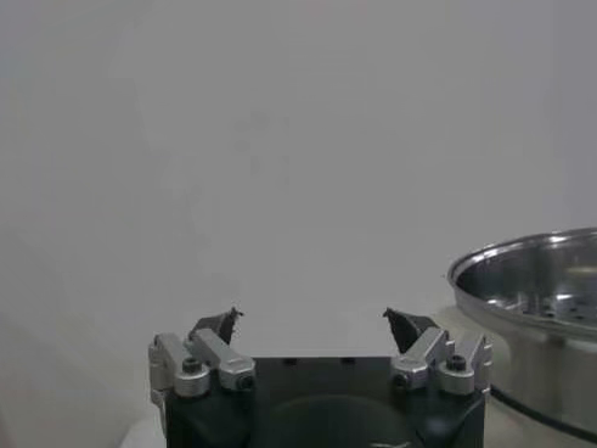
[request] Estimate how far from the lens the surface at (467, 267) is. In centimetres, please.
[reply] 39.2 cm.
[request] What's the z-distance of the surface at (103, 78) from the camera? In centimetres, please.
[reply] 56.1 cm.
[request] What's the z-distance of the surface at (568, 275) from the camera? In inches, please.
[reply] 16.5 in.
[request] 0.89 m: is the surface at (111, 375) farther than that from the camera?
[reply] No.
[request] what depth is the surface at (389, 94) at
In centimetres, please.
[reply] 61.3 cm.
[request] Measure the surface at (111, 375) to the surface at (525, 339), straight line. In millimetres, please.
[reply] 617 mm.
